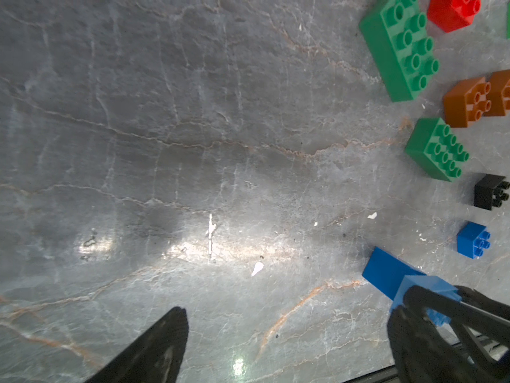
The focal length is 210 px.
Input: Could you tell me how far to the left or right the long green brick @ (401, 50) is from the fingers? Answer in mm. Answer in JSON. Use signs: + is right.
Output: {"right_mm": 77}
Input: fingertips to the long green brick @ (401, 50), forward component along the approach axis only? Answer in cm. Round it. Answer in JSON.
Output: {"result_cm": 11}
